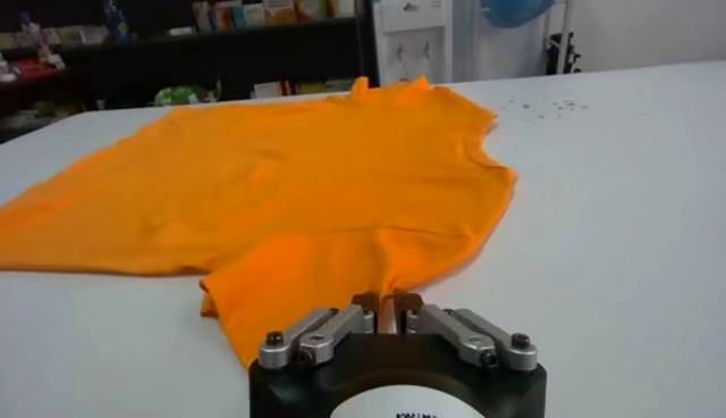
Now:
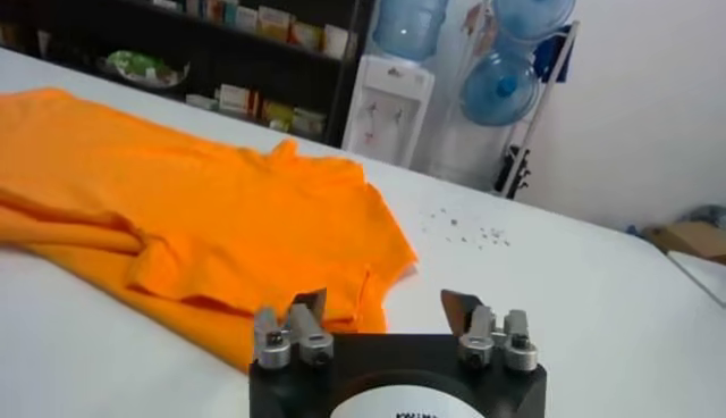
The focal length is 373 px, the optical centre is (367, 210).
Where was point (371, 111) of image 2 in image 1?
[399, 55]
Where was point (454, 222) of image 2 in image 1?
[526, 106]
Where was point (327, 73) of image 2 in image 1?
[344, 35]
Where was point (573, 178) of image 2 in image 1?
[631, 44]
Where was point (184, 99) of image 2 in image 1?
hidden
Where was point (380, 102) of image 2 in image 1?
[405, 42]
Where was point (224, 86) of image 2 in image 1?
[256, 87]
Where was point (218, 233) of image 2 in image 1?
[335, 172]
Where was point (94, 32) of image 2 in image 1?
[134, 83]
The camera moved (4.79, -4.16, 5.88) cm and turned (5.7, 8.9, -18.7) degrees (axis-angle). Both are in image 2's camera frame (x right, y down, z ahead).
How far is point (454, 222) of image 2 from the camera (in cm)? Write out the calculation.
Same point in image 1: (526, 106)
Lens distortion: small
With the camera's turn undone = (526, 106) rotated by (-5.7, -8.9, 18.7) degrees = (477, 192)
Shift in y = 192 - 222 = -30 px
Pixels from centre = 192 - 210 = -18 px
Depth = (focal length * move down - pixels from centre * move ahead) / shift = (373 * (-4.16) - (-18) * 5.88) / (-30) = (-1551.68 - (-105.84)) / (-30) = -1445.84 / (-30) = 48.2 cm
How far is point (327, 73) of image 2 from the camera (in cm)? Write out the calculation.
Same point in image 1: (344, 35)
Lens distortion: small
With the camera's turn undone = (344, 35) rotated by (-5.7, -8.9, 18.7) degrees = (338, 69)
Shift in x = 338 - 327 = 11 px
Pixels from centre = 338 - 367 = -29 px
Depth = (focal length * move right - pixels from centre * move ahead) / shift = (373 * 4.79 - (-29) * 5.88) / 11 = (1786.67 - (-170.52)) / 11 = 1957.19 / 11 = 177.9 cm
